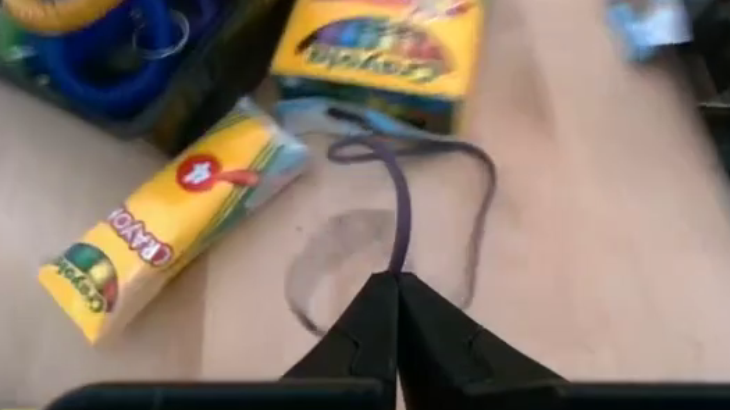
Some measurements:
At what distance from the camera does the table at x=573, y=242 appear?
Looks like 17 centimeters.
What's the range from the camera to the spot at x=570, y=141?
Roughly 18 centimeters.
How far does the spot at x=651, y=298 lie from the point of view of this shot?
I'd estimate 16 centimeters.
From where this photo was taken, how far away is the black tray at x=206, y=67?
Close to 14 centimeters.
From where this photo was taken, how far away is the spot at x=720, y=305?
Somewhere near 16 centimeters.
